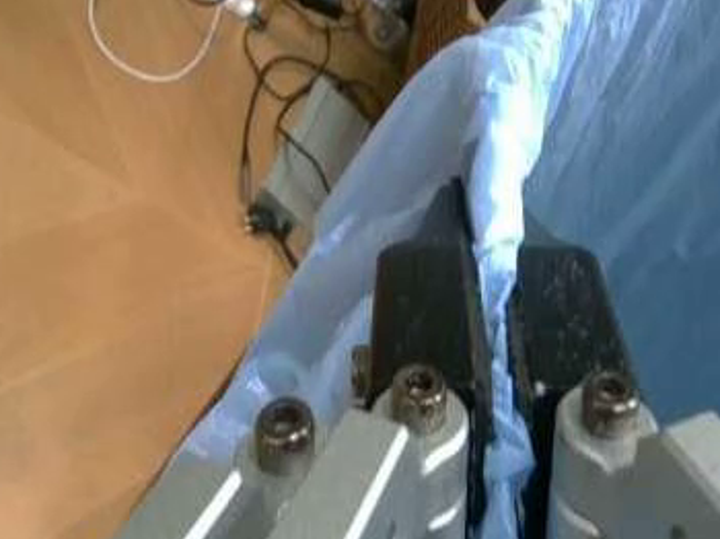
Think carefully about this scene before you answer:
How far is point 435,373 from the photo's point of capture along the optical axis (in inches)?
3.53

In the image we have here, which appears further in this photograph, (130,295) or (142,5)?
(142,5)

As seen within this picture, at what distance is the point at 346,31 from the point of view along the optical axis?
4.492ft

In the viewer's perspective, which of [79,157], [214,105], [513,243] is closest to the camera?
[513,243]

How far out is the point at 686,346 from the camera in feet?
0.77

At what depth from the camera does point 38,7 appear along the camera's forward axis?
101.1 centimetres

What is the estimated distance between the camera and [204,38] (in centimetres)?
115.9

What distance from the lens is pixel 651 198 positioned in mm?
209

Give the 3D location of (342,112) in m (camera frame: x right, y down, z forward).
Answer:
(-0.027, -0.214, 1.198)

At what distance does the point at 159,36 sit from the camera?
43.73 inches

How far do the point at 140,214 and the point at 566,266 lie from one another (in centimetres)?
92.8

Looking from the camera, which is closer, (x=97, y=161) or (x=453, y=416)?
(x=453, y=416)

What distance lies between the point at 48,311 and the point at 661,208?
80.6cm

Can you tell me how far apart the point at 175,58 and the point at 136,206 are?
0.24m

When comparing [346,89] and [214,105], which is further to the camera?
[346,89]

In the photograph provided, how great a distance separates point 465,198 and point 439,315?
1.04 inches

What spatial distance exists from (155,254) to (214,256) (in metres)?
0.09

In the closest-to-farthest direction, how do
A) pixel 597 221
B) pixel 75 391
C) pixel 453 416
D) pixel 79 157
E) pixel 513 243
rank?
pixel 453 416
pixel 513 243
pixel 597 221
pixel 75 391
pixel 79 157

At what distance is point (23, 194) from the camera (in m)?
0.90

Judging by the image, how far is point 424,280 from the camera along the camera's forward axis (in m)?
0.11

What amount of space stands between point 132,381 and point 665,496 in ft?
2.84

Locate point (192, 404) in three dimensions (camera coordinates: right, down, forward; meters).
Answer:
(-0.216, 0.132, 0.904)

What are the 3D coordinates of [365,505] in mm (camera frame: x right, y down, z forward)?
(1, 19, 74)
